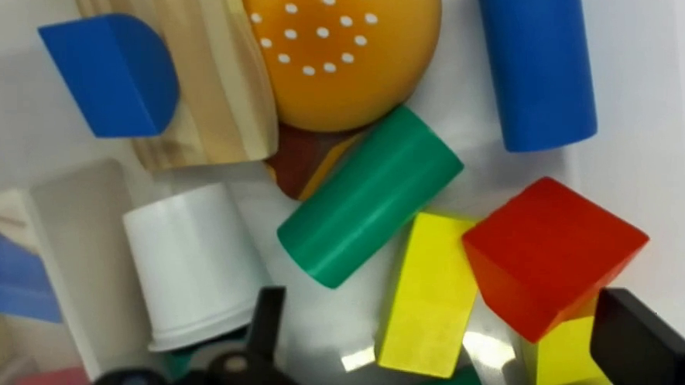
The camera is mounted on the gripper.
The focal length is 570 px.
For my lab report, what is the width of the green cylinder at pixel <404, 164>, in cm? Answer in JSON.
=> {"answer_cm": 2.7}
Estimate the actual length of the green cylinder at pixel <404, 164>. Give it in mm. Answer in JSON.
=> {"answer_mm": 59}
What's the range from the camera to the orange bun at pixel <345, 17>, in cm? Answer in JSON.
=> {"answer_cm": 16.2}
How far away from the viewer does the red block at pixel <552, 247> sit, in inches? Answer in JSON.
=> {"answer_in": 7.1}
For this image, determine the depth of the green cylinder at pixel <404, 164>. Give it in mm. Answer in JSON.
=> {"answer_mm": 176}
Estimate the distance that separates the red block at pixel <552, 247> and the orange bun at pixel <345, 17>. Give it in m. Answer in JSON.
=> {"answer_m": 0.095}
